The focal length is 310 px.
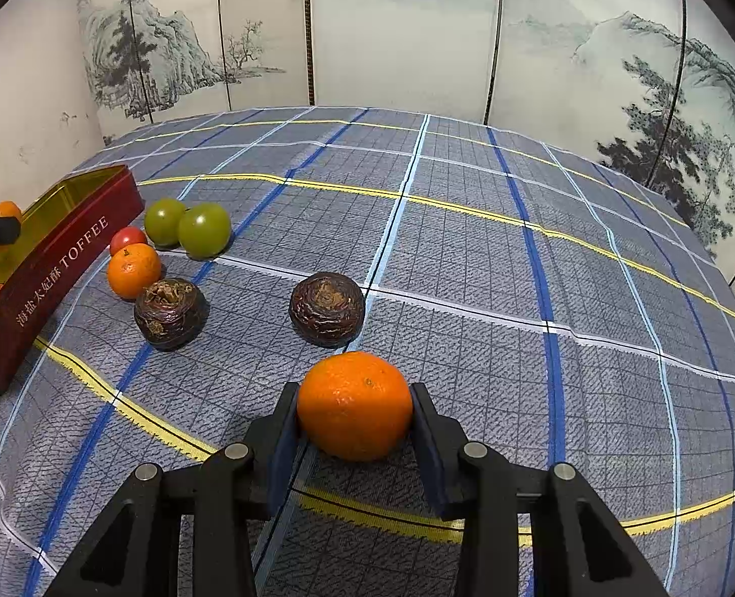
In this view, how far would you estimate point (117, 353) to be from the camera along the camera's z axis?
5.12 inches

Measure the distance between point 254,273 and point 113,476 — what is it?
5.42 inches

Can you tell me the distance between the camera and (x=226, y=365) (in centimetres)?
13.3

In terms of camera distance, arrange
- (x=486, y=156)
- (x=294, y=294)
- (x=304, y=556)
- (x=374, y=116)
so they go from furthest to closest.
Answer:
1. (x=374, y=116)
2. (x=486, y=156)
3. (x=294, y=294)
4. (x=304, y=556)

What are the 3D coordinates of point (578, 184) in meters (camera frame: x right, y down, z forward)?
(0.276, -0.150, 0.316)

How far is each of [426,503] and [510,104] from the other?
876 millimetres

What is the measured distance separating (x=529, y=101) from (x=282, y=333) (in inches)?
33.19

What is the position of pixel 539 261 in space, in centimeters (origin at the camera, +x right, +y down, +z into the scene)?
(12.0, -2.7, 19.3)

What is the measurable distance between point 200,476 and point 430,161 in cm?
32.5

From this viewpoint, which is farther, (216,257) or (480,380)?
(216,257)

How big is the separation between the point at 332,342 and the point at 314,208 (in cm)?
12.8

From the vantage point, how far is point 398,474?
10.4 cm

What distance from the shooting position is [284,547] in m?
0.082

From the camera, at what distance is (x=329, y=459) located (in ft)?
0.350

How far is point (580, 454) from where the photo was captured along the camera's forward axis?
0.339 feet

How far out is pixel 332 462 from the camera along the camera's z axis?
0.106m

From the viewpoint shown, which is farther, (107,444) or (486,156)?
(486,156)

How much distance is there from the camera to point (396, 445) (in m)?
0.098

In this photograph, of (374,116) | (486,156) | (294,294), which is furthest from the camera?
(374,116)

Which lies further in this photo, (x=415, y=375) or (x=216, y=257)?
(x=216, y=257)

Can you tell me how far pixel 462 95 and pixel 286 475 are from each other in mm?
883

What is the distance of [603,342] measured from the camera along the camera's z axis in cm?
14.7

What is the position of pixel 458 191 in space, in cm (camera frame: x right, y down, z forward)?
(8.2, -9.5, 25.7)
